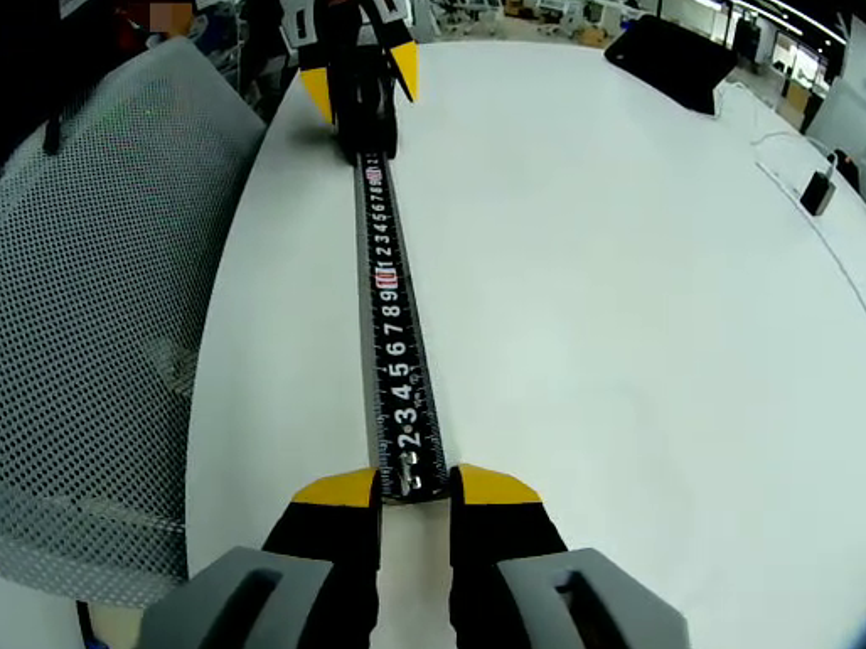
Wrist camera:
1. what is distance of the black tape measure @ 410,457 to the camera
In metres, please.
0.119 metres
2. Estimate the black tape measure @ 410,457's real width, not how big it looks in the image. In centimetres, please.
2.6 centimetres
